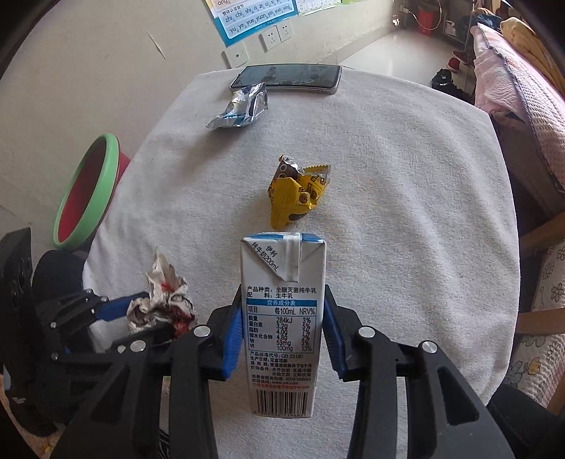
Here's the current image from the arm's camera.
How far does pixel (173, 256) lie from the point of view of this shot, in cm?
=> That's 20.2 centimetres.
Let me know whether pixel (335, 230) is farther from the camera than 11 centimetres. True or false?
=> true
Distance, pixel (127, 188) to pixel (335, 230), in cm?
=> Approximately 29.5 centimetres.
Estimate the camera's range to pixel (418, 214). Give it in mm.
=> About 164 millimetres.
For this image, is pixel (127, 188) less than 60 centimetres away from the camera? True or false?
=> true
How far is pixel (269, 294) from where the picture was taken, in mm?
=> 93 millimetres from the camera.
